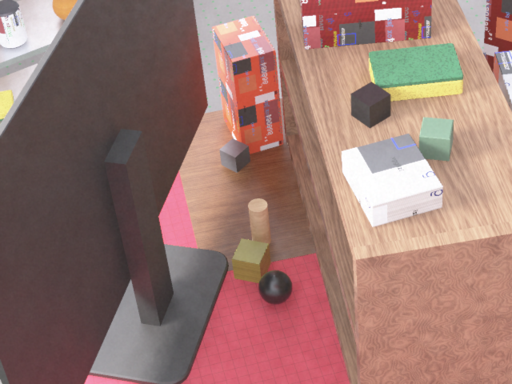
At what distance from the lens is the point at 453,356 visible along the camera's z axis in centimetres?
126.5

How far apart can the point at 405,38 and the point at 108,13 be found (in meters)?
0.356

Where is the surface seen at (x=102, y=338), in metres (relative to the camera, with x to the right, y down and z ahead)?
(-0.173, 0.165, 1.343)

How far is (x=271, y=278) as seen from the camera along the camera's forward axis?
57.38 inches

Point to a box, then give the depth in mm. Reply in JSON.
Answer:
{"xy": [392, 180], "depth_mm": 1171}

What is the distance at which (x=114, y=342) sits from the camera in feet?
4.741

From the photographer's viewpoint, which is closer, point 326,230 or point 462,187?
point 462,187

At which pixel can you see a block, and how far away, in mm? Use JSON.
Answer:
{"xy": [251, 260], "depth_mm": 1488}

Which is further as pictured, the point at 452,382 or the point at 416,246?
the point at 452,382

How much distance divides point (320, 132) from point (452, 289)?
22.4 cm

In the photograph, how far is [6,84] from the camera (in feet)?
11.126

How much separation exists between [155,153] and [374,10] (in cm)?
31.6

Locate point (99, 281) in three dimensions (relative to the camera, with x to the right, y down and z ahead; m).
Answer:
(-0.173, 0.099, 1.312)

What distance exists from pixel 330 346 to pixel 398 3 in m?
0.414

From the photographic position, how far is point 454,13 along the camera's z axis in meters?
1.415

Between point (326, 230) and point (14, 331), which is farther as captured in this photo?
point (326, 230)

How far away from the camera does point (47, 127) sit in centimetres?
113.0

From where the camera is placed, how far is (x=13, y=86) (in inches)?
133.08

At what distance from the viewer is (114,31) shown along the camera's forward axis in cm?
126.6
